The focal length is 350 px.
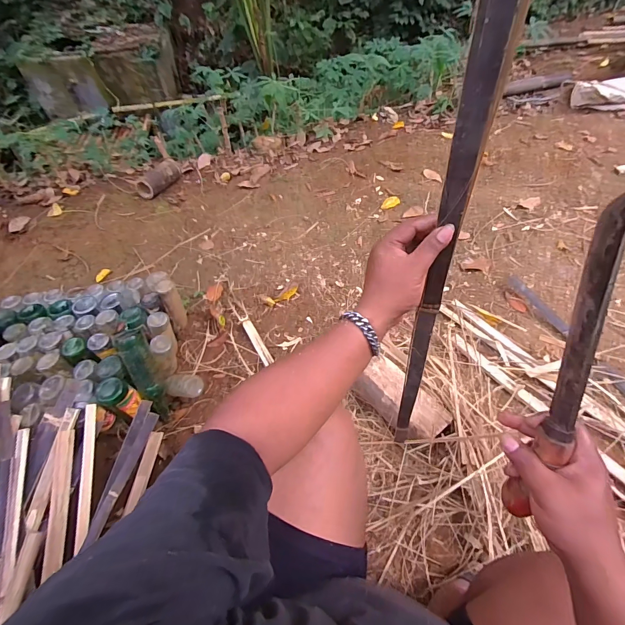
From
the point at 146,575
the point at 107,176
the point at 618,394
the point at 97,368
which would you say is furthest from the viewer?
the point at 107,176

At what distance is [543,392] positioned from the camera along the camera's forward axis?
40.47 inches

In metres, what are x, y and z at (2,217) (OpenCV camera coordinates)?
(-1.530, -0.469, 1.717)

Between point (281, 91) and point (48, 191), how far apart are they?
137.7 centimetres

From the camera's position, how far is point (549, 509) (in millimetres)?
317

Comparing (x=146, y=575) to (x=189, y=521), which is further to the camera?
(x=189, y=521)

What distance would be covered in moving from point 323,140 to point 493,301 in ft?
4.737

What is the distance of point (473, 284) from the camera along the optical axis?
4.254 feet

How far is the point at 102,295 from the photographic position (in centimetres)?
107.1

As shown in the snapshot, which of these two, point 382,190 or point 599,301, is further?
point 382,190

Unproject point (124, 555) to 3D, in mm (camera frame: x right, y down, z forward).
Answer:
(-113, 146, 209)

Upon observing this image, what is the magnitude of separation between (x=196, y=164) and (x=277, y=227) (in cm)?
82.3

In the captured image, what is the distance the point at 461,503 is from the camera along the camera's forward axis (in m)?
0.854

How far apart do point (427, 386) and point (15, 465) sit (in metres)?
0.981

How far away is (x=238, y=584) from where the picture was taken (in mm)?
237

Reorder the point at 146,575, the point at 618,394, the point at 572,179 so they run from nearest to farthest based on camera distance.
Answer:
the point at 146,575 < the point at 618,394 < the point at 572,179

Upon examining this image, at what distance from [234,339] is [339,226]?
739 mm

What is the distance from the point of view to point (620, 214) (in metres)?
0.281

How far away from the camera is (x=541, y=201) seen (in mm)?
1585

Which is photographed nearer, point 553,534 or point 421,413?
point 553,534

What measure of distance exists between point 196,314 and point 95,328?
319 millimetres

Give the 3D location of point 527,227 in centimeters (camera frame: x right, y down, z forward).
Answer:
(91.4, -36.1, 147.4)

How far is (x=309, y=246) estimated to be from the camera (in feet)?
4.882
